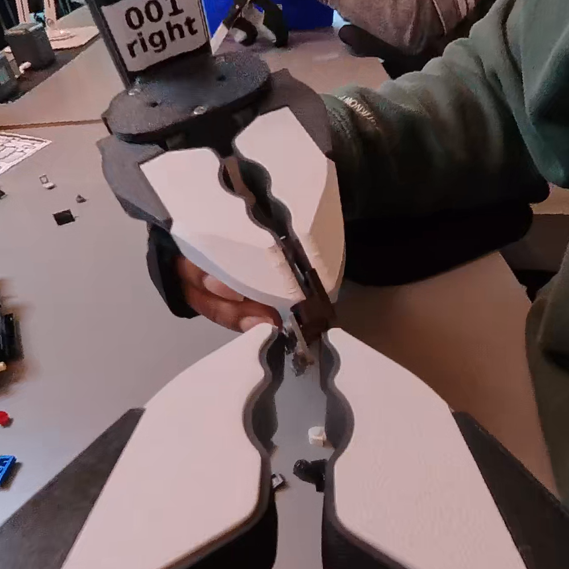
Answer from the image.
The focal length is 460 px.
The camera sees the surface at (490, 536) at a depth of 62 millimetres.
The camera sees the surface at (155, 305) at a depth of 339 millimetres.
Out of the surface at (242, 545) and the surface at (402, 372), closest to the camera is the surface at (242, 545).
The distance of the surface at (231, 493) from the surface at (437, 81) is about 341 millimetres.
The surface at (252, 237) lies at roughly 149 millimetres from the camera.
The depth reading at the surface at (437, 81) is 343 millimetres.
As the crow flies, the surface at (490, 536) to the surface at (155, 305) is 304 millimetres.
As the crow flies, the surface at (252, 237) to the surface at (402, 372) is 68 millimetres.
